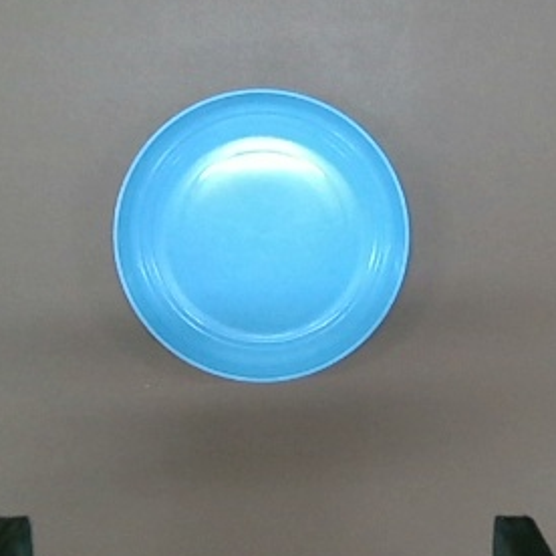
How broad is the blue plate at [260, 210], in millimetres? Around 196 mm.
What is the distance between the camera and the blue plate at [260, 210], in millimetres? Around 541 mm.
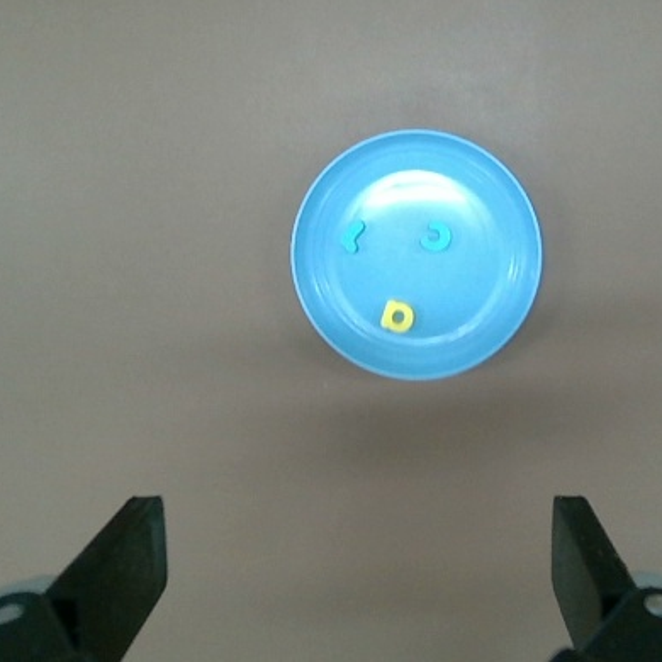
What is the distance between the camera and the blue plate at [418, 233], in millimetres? Around 535 mm.
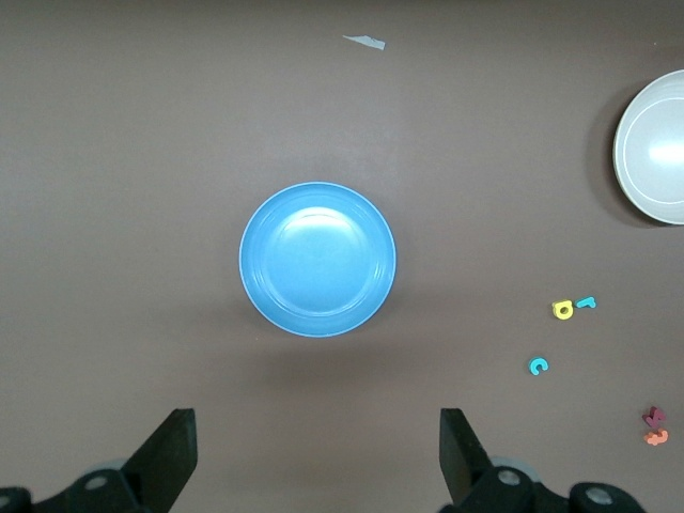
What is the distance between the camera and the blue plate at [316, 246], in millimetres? Around 541 mm.
